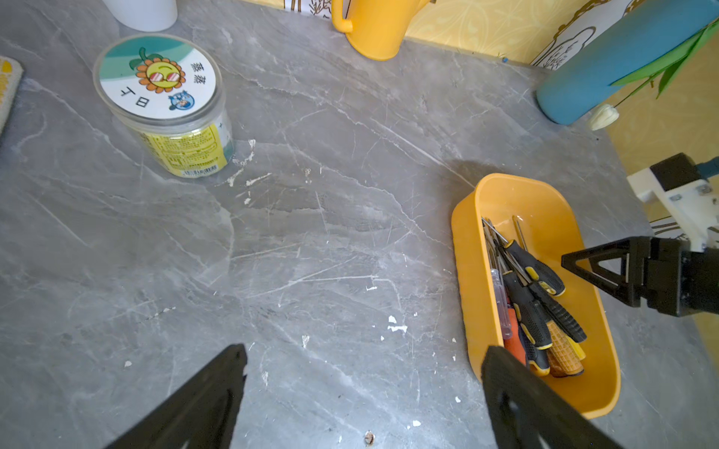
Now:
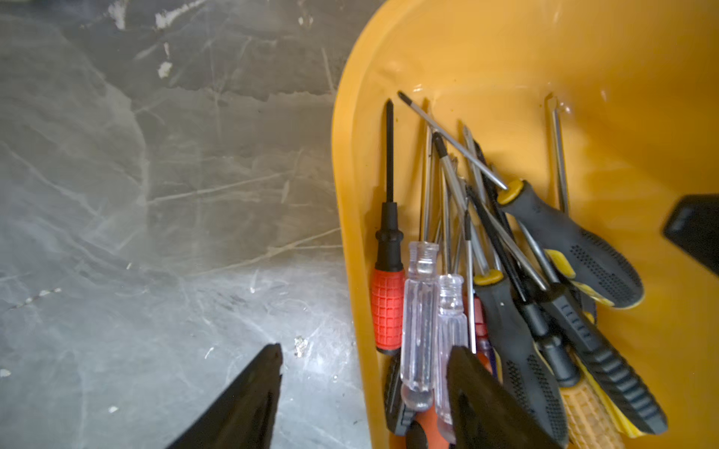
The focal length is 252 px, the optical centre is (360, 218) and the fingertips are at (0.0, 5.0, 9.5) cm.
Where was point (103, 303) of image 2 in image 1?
[197, 315]
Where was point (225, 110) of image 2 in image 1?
[272, 216]
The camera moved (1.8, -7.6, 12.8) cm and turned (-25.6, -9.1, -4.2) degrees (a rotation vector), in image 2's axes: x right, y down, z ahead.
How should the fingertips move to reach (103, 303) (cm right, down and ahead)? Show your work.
Same point in image 1: (197, 315)
Lens distortion: small
Without the rotation = (197, 315) rotated by (25.6, 9.1, 4.2) degrees = (254, 186)
Parallax in x = 254 - 103 = 151 px
Pixels from centre = 254 - 360 = -106 px
Depth = (focal length * move right - pixels from centre * move ahead) / parallax = (252 * 1.8 - (-106) * 12.8) / 151 = (453.6 - (-1356.8)) / 151 = 1810.4 / 151 = 12.0 cm
Right of the camera ≈ -12.3 cm
Down from the camera ≈ 3.8 cm
Offset = (right, down, depth) - fingertips = (-12.3, 3.8, 12.0) - (0.0, 5.0, 9.5) = (-12.3, -1.2, 2.5) cm
Between the fingers? no
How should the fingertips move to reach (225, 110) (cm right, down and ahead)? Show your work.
Same point in image 1: (272, 216)
Lens distortion: small
Without the rotation = (272, 216) rotated by (25.6, 9.1, 4.2) degrees = (313, 92)
Parallax in x = 313 - 225 = 88 px
Pixels from centre = 313 - 360 = -47 px
Depth = (focal length * move right - pixels from centre * move ahead) / parallax = (252 * 1.8 - (-47) * 12.8) / 88 = (453.6 - (-601.6)) / 88 = 1055.2 / 88 = 12.0 cm
Right of the camera ≈ -6.5 cm
Down from the camera ≈ -4.8 cm
Offset = (right, down, depth) - fingertips = (-6.5, -4.8, 12.0) - (0.0, 5.0, 9.5) = (-6.5, -9.8, 2.5) cm
Between the fingers? no
